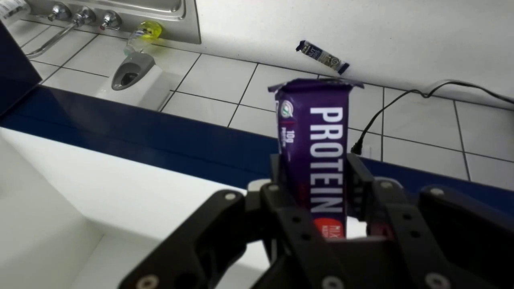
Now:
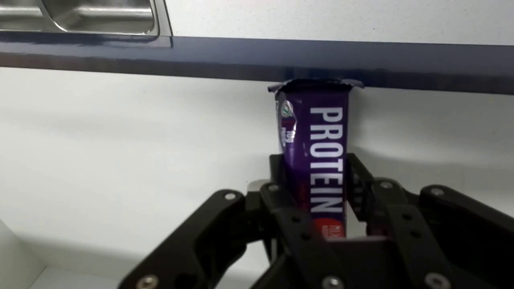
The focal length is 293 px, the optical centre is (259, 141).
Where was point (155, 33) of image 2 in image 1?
[181, 13]
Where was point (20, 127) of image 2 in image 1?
[111, 178]
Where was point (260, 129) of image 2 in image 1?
hidden
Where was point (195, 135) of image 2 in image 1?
hidden
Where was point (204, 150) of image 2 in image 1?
hidden
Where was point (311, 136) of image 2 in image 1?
moved
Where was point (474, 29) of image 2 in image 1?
[484, 51]
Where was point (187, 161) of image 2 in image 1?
hidden
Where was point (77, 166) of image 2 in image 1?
[146, 201]
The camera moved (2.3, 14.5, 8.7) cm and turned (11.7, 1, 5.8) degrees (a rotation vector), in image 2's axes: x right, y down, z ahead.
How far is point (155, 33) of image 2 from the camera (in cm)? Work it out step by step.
In image 1: (181, 13)
Lens distortion: small
Corrected for the turn = (181, 13) rotated by (-11.7, -1, -5.8) degrees = (172, 87)
Parallax in y = 87 − 33 = 54 px
Pixels from centre = 87 − 141 = -54 px
Depth = (focal length × move down − pixels from centre × move ahead) / parallax = (293 × 14.5 − (-54) × 8.7) / 54 = (4248.5 − (-469.8)) / 54 = 4718.3 / 54 = 87.4 cm
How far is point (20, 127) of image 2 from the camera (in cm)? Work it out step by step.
In image 1: (111, 178)
Lens distortion: small
Corrected for the turn = (111, 178) rotated by (-11.7, -1, -5.8) degrees = (104, 258)
Parallax in y = 258 − 127 = 131 px
Pixels from centre = 258 − 141 = 117 px
Depth = (focal length × move down − pixels from centre × move ahead) / parallax = (293 × 14.5 − 117 × 8.7) / 131 = (4248.5 − 1017.9) / 131 = 3230.6 / 131 = 24.7 cm
